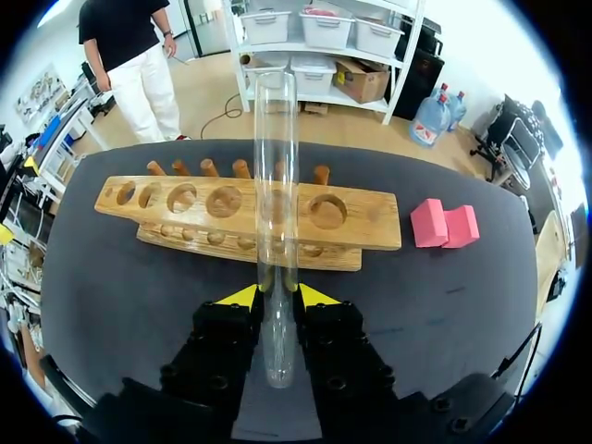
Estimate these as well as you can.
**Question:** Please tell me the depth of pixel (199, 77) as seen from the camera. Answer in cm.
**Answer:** 184.7 centimeters or so.

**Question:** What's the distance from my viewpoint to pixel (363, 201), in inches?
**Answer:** Estimated at 4.2 inches.

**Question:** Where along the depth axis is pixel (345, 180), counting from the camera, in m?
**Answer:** Roughly 0.214 meters from the viewpoint.

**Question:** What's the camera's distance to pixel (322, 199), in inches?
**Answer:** Approximately 4.4 inches.

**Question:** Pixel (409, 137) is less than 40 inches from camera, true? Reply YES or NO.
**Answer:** NO.

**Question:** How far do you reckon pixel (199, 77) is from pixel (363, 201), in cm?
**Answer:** That's roughly 270.6 centimeters.

